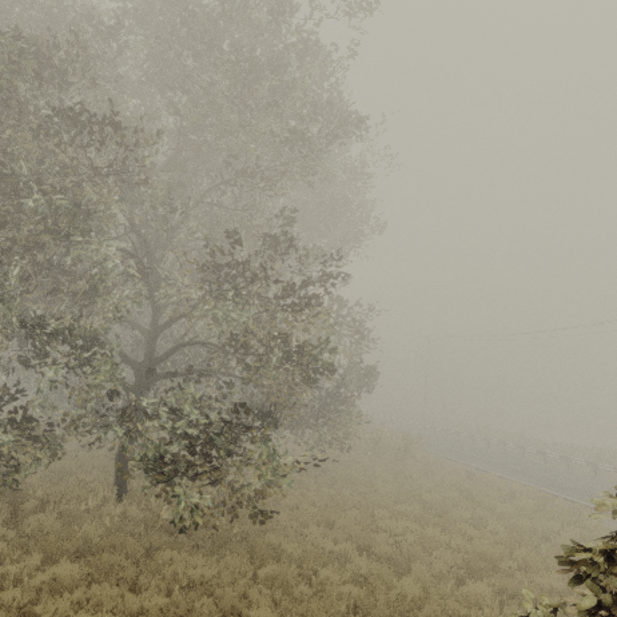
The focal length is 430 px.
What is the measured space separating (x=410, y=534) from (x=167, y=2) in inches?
636

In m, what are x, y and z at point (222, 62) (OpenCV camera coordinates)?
(-2.32, -6.57, 11.32)

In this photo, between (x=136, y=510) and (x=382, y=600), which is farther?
(x=136, y=510)

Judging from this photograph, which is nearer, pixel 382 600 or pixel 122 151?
pixel 382 600

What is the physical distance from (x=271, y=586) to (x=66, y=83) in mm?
10894

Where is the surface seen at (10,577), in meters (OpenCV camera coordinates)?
(-5.38, 4.84, 7.43)

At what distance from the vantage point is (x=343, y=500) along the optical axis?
46.2ft

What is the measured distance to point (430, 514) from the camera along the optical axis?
14.1 m

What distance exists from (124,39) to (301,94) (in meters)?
4.64

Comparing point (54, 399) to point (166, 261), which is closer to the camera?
point (166, 261)

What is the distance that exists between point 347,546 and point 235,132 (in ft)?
36.9

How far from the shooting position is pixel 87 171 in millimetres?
8183

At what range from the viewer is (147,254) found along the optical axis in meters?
11.6

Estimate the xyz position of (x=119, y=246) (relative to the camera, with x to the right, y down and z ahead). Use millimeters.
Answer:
(-4523, -1479, 9986)

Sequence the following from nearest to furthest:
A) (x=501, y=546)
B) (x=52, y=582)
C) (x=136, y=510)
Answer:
(x=52, y=582)
(x=136, y=510)
(x=501, y=546)

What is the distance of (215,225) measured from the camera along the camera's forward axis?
16530 mm

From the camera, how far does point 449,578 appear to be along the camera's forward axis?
31.4 feet

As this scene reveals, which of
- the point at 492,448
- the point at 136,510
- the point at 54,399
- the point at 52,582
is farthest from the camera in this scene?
the point at 492,448

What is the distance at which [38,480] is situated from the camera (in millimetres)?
13715

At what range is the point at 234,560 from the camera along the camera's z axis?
916 centimetres

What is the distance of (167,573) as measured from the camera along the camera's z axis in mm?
7755
